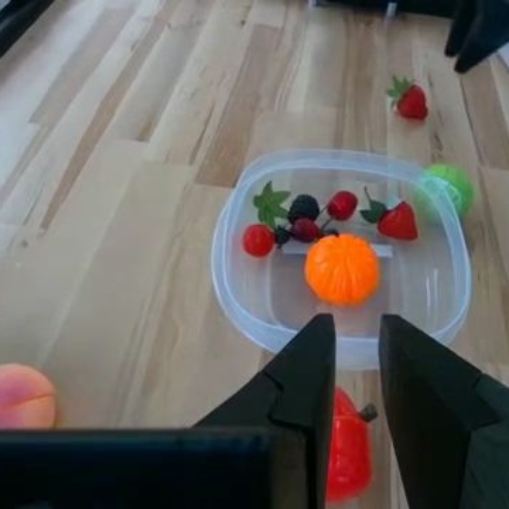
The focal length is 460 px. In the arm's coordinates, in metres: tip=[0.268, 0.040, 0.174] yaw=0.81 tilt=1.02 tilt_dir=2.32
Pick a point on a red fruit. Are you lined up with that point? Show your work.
Red fruit: at (306, 228)
Spot straight below the gripper: (310, 500)
Gap right in the picture ≈ -0.008 m
Gap up in the picture ≈ 0.186 m
Picture right, in the arm's axes = (cos(yaw), sin(yaw)) = (cos(0.81), sin(0.81)) = (0.689, 0.724)
Picture up, in the arm's axes = (-sin(yaw), cos(yaw)) = (-0.724, 0.689)
Move = gap right × picture right + gap up × picture up = -0.008 × (0.689, 0.724) + 0.186 × (-0.724, 0.689) = (-0.140, 0.122) m
Goal = tip + move = (0.268, 0.040) + (-0.140, 0.122) = (0.128, 0.162) m
Distance to move = √((-0.140)² + 0.122²) = 0.186 m
Lined up (within 0.02 m)? 0.186 ≥ 0.02, so no
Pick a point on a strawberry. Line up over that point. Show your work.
Strawberry: at (409, 98)
Spot straight below the gripper: (310, 500)
Gap right in the picture ≈ 0.091 m
Gap up in the picture ≈ 0.364 m
Picture right, in the arm's axes = (cos(yaw), sin(yaw)) = (cos(0.81), sin(0.81)) = (0.689, 0.724)
Picture up, in the arm's axes = (-sin(yaw), cos(yaw)) = (-0.724, 0.689)
Move = gap right × picture right + gap up × picture up = 0.091 × (0.689, 0.724) + 0.364 × (-0.724, 0.689) = (-0.201, 0.317) m
Goal = tip + move = (0.268, 0.040) + (-0.201, 0.317) = (0.067, 0.357) m
Distance to move = √((-0.201)² + 0.317²) = 0.375 m
Lined up already (within 0.02 m)? 0.375 ≥ 0.02, so no
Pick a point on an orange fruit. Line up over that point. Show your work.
Orange fruit: at (342, 262)
Spot straight below the gripper: (310, 500)
Gap right in the picture ≈ 0.017 m
Gap up in the picture ≈ 0.140 m
Picture right, in the arm's axes = (cos(yaw), sin(yaw)) = (cos(0.81), sin(0.81)) = (0.689, 0.724)
Picture up, in the arm's axes = (-sin(yaw), cos(yaw)) = (-0.724, 0.689)
Move = gap right × picture right + gap up × picture up = 0.017 × (0.689, 0.724) + 0.140 × (-0.724, 0.689) = (-0.090, 0.109) m
Goal = tip + move = (0.268, 0.040) + (-0.090, 0.109) = (0.178, 0.149) m
Distance to move = √((-0.090)² + 0.109²) = 0.141 m
Lined up already (within 0.02 m)? 0.141 ≥ 0.02, so no
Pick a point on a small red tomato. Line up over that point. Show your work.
Small red tomato: at (258, 241)
Spot straight below the gripper: (310, 500)
Gap right in the picture ≈ -0.044 m
Gap up in the picture ≈ 0.171 m
Picture right, in the arm's axes = (cos(yaw), sin(yaw)) = (cos(0.81), sin(0.81)) = (0.689, 0.724)
Picture up, in the arm's axes = (-sin(yaw), cos(yaw)) = (-0.724, 0.689)
Move = gap right × picture right + gap up × picture up = -0.044 × (0.689, 0.724) + 0.171 × (-0.724, 0.689) = (-0.154, 0.086) m
Goal = tip + move = (0.268, 0.040) + (-0.154, 0.086) = (0.114, 0.126) m
Distance to move = √((-0.154)² + 0.086²) = 0.176 m
Lined up already (within 0.02 m)? 0.176 ≥ 0.02, so no
